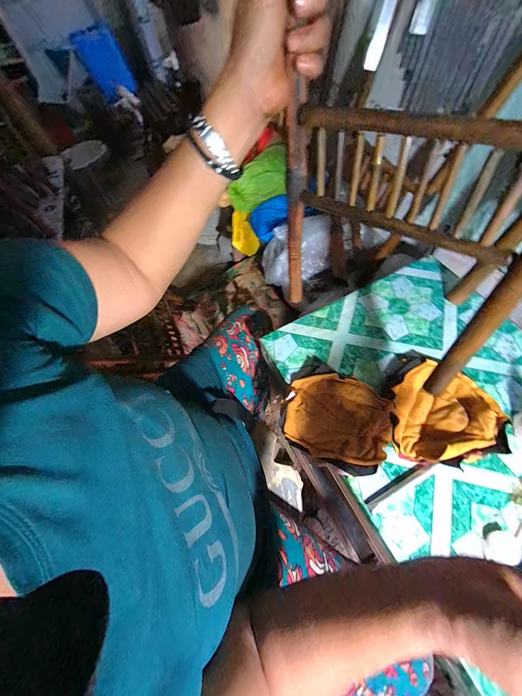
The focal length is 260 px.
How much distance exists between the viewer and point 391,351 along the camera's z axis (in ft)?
1.502

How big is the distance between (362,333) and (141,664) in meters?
0.463

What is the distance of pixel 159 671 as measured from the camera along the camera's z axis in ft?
0.524

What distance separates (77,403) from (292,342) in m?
0.348

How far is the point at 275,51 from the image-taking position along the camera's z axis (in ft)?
0.759

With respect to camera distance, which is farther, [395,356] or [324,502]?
[324,502]

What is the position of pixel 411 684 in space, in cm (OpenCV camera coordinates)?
(19.9, 44.4, 34.6)

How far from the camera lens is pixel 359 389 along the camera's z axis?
16.46 inches

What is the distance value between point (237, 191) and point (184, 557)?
891 millimetres

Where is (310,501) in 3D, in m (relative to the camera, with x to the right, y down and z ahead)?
(0.159, 0.489, 0.836)

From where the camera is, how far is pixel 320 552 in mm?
428

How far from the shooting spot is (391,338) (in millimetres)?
468

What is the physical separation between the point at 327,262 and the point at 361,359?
36.4 centimetres

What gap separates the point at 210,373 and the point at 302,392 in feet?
0.657

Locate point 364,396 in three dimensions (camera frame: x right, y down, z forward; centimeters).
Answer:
(16.2, 7.6, 41.1)

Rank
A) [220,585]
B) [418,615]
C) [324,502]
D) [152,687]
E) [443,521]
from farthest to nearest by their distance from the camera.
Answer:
1. [324,502]
2. [443,521]
3. [220,585]
4. [418,615]
5. [152,687]

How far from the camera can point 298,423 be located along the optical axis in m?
0.402

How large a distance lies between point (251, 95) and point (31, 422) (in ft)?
1.059

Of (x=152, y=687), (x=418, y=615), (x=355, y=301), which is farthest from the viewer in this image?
(x=355, y=301)

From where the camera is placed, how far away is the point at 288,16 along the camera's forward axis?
0.220 metres

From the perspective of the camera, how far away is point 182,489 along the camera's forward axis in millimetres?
234

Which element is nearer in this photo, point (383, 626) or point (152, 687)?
point (152, 687)

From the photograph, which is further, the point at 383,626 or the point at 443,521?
the point at 443,521
